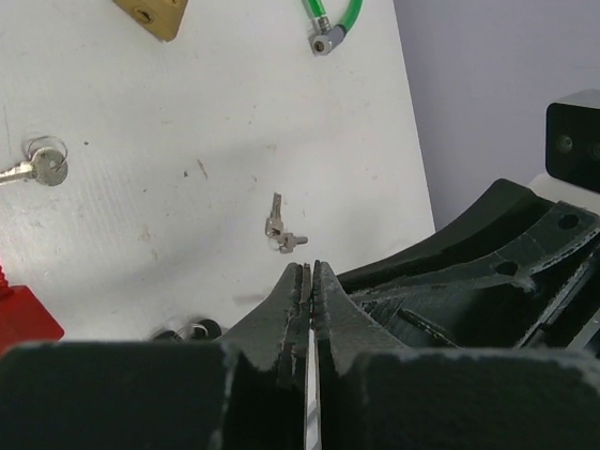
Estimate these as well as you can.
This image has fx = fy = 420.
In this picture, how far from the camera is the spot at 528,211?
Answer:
19.2 cm.
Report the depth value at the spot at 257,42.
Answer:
36.4 cm.
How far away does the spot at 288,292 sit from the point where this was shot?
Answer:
11.1 cm.
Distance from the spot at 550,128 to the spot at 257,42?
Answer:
25.3 cm.
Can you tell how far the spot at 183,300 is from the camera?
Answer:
28.0 cm.
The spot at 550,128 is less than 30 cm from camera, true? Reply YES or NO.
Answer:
YES.
